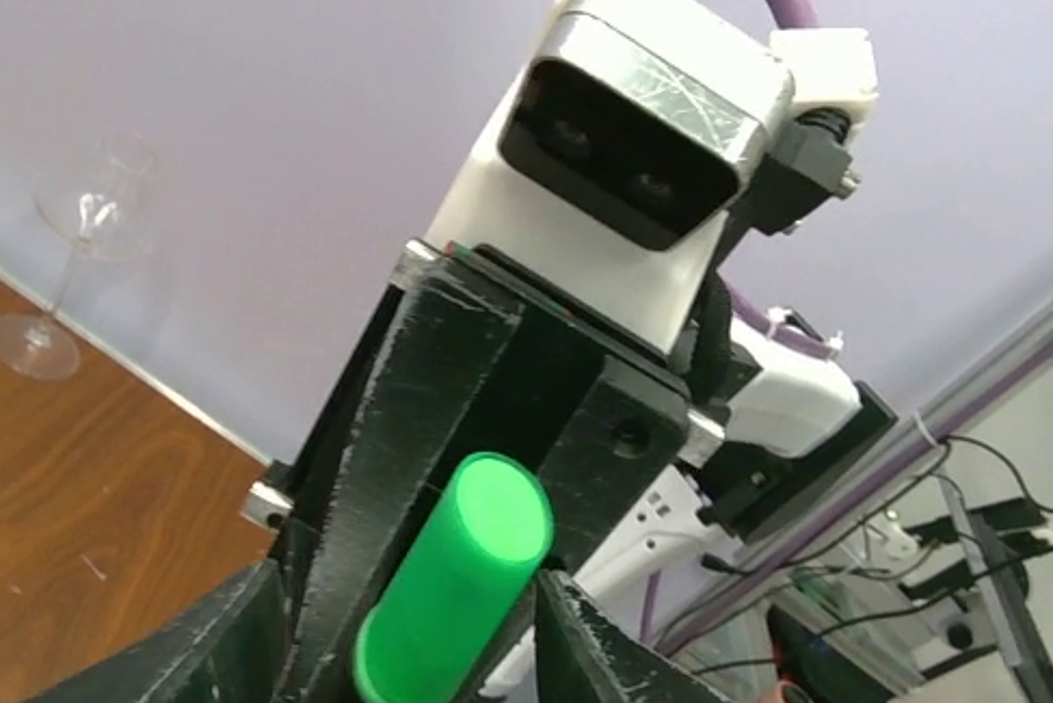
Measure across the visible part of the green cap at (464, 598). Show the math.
Actual size ≈ 1.7 cm
Edge pixels: (403, 561), (503, 622)
Size in the image = √((503 − 403)² + (622 − 561)²) = 117 px
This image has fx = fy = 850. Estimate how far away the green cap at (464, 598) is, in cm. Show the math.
Distance = focal length × actual size ÷ size in the image = 850 × 1.7 ÷ 117 = 12.4 cm
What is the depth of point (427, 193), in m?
0.74
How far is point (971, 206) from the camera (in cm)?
65.9
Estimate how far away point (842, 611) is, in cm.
139.0
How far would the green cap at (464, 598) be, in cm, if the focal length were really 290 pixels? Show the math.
Distance = focal length × actual size ÷ size in the image = 290 × 1.7 ÷ 117 = 4.2 cm
